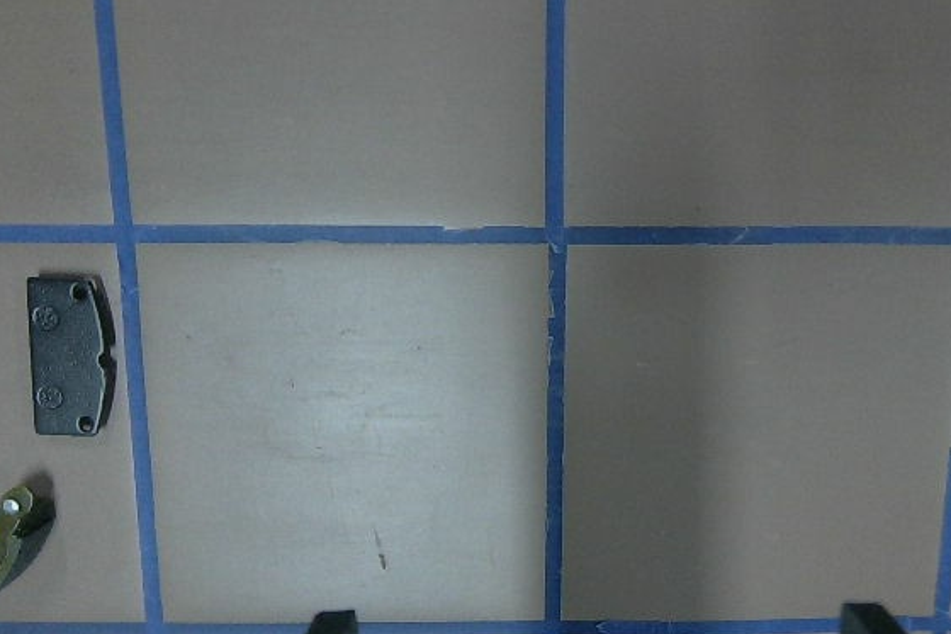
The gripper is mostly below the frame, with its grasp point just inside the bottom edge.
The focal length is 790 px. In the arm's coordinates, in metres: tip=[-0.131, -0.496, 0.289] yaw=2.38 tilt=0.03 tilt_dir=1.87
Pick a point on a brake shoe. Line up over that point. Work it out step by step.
Brake shoe: pixel (11, 526)
Spot straight below the gripper: (543, 374)
Error right in the picture ≈ -0.302 m
Error up in the picture ≈ -0.076 m
Picture right, in the arm's axes = (cos(yaw), sin(yaw)) = (cos(2.38), sin(2.38)) = (-0.724, 0.690)
Picture up, in the arm's axes = (-sin(yaw), cos(yaw)) = (-0.690, -0.724)
Move = error right · picture right + error up · picture up = -0.302 · (-0.724, 0.690) + (-0.076) · (-0.690, -0.724) = (0.271, -0.153) m
New position = tip + move = (-0.131, -0.496) + (0.271, -0.153) = (0.140, -0.649) m
Length of the move = √(0.271² + (-0.153)²) = 0.311 m
Already lined up (within 0.02 m)? 0.311 ≥ 0.02, so no
